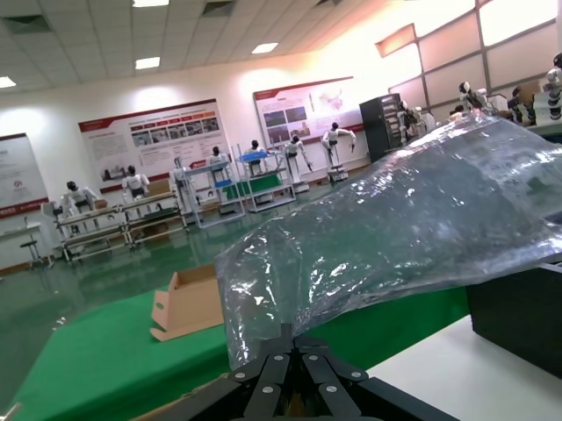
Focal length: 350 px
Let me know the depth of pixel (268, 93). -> Approx. 8686 mm
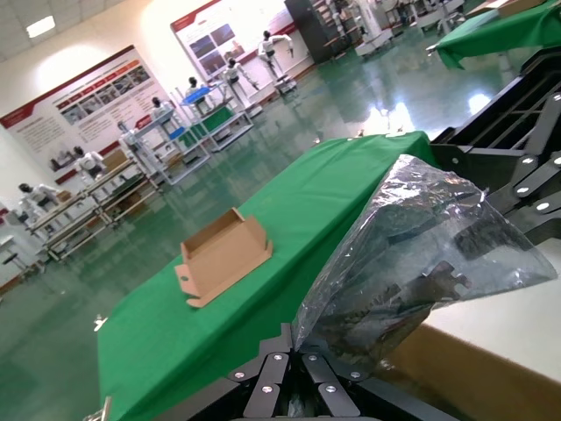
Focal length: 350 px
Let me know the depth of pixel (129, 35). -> Approx. 7461 mm
